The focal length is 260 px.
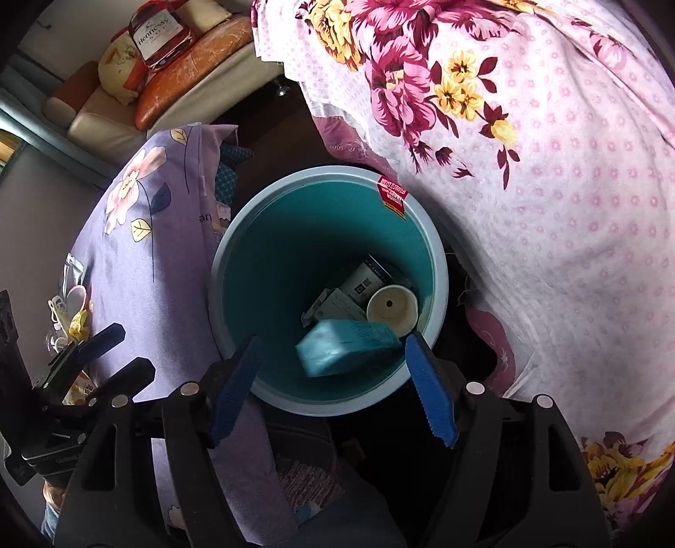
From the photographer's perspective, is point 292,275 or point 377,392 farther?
point 292,275

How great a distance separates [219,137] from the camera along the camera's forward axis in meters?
0.384

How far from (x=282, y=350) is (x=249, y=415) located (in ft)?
0.387

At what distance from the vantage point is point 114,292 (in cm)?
25.1

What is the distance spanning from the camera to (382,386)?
18.4 cm

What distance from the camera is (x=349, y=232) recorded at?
353mm

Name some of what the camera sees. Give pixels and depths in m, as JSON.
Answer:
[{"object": "teal trash bin", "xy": [329, 173], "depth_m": 0.246}, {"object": "teal box", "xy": [350, 346], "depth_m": 0.239}, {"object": "paper cup", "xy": [392, 310], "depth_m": 0.363}]

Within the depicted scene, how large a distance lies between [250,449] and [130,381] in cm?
12.7

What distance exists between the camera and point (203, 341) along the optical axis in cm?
21.9

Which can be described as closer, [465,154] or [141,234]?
[465,154]

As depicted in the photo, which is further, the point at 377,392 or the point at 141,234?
the point at 141,234

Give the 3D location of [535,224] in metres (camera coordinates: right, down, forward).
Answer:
(0.128, -0.030, 0.126)

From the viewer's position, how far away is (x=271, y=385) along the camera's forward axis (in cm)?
22.5

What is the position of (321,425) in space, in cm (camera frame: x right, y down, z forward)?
(-1.9, 24.5, 36.1)

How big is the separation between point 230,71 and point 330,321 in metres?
1.027

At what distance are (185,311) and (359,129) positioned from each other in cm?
38.7

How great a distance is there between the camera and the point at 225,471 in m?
0.157

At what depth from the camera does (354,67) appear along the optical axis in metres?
0.223
